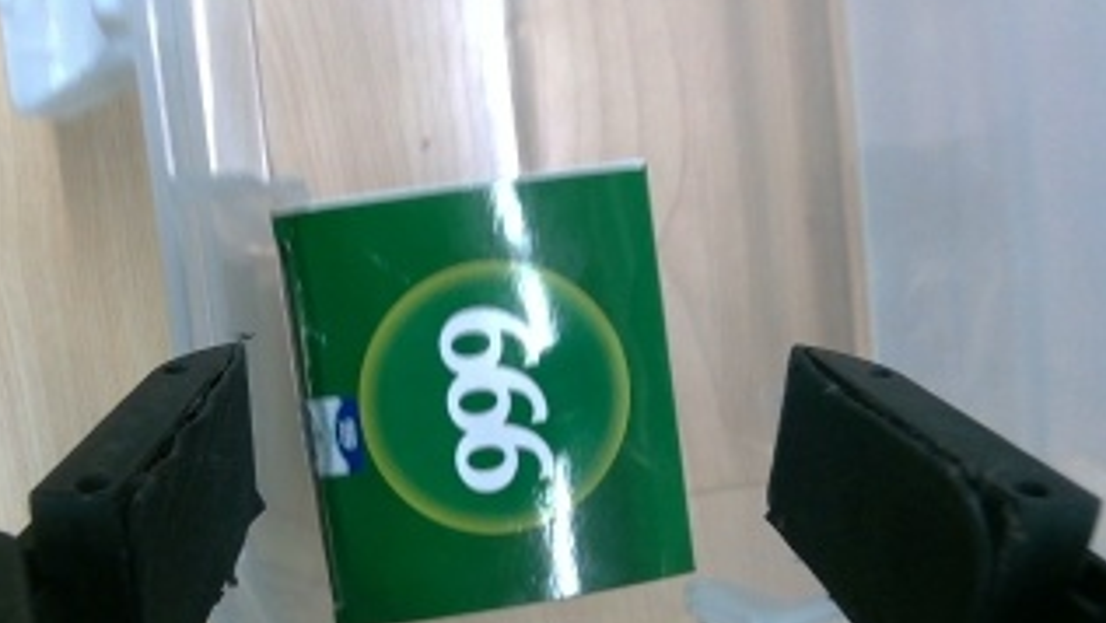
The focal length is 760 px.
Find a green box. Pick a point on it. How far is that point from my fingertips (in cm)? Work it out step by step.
Where the fingertips would meet: at (506, 401), depth ≈ 11.2 cm
Green box: at (477, 309), depth ≈ 14.7 cm
Forward = object depth − fingertip depth = 14.7 − 11.2 = 3.5 cm
Right of the fingertips ≈ -0.3 cm
Down from the fingertips ≈ -1.5 cm
Straight-line distance = √(forward² + right² + down²) = √(3.5² + (-0.3)² + (-1.5)²) = 3.8 cm
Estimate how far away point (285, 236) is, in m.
0.144
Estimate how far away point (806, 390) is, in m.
0.094
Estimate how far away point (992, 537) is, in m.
0.067
